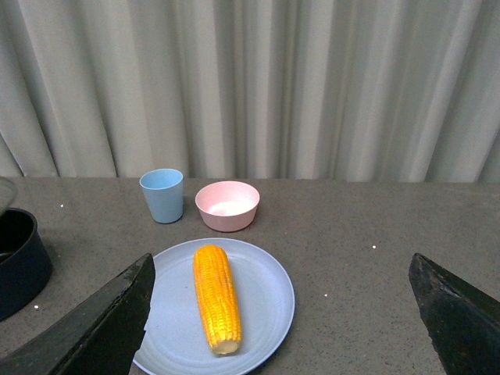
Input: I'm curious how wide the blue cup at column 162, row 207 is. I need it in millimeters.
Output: Around 65 mm across.
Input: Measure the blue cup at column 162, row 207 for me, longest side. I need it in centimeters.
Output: About 10.4 cm, I think.
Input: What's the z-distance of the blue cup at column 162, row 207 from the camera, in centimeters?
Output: The camera is 55.6 cm from the blue cup at column 162, row 207.
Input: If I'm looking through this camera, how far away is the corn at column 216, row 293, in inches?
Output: Roughly 15.0 in.
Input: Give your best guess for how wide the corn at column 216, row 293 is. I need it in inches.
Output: About 1.9 in.
